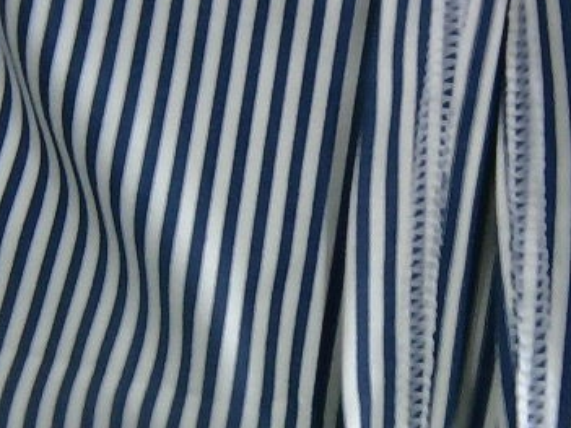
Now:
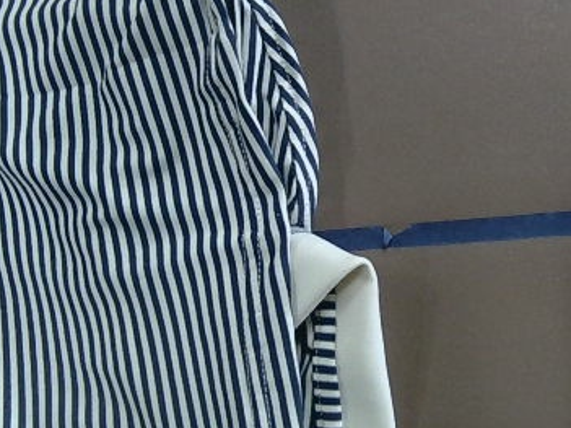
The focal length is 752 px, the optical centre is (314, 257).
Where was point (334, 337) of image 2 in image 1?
out of view
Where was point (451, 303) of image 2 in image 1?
out of view
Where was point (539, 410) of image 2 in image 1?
out of view
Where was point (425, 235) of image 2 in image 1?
out of view
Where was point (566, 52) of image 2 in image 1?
out of view
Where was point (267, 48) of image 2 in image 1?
out of view
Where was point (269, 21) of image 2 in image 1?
out of view
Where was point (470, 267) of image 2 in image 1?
out of view
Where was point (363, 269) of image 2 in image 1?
out of view
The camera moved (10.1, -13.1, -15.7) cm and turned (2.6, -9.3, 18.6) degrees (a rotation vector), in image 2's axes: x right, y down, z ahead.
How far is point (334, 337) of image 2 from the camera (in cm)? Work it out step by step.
Same point in image 1: out of view, so can't triangulate
Depth: about 30.4 cm
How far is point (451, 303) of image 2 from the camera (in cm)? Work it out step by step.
Same point in image 1: out of view, so can't triangulate
Depth: about 30.8 cm
